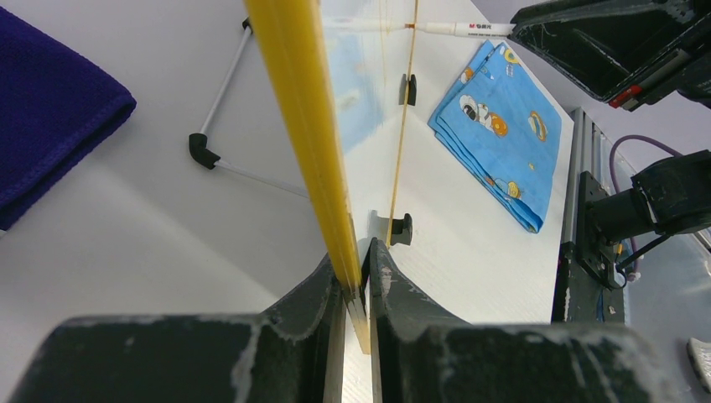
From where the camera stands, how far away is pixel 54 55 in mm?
198

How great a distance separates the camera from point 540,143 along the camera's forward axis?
51.1cm

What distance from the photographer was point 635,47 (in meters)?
0.225

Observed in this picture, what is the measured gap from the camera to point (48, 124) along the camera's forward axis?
18.4 cm

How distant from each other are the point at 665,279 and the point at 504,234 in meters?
0.428

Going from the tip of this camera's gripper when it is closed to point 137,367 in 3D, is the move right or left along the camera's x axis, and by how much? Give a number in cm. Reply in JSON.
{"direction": "left", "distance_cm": 1.8}

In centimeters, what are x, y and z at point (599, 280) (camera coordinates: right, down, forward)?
(30.5, 9.9, 46.1)

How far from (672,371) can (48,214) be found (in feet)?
2.285

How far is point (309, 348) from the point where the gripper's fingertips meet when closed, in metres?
0.093

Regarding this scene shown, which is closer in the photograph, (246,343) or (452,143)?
(246,343)

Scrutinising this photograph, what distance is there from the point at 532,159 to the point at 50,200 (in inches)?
19.30

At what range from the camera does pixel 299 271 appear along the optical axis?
9.66 inches

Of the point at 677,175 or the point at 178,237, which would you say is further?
the point at 677,175

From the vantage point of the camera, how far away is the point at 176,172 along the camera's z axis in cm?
22.5

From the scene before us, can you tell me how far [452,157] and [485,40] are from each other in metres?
0.286

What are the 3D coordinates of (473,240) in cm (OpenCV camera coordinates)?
(11.2, 3.8, 36.2)

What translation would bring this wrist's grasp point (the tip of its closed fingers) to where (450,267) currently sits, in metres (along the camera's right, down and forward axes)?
(0.083, 0.040, 0.179)

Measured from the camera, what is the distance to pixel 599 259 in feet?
1.556

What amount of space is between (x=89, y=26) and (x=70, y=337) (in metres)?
0.276

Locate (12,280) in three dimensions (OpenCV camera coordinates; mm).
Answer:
(-160, 36, 164)

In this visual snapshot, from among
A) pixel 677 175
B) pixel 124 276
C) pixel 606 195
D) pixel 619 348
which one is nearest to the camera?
pixel 619 348

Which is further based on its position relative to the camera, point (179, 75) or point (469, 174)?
point (469, 174)

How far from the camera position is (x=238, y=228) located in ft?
0.764

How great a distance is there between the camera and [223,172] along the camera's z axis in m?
0.243

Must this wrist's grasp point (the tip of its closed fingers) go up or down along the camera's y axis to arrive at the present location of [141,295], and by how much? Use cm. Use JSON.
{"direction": "down", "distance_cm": 3.0}

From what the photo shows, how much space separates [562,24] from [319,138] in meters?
0.244

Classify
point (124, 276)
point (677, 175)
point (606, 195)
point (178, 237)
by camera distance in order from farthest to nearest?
point (606, 195)
point (677, 175)
point (178, 237)
point (124, 276)
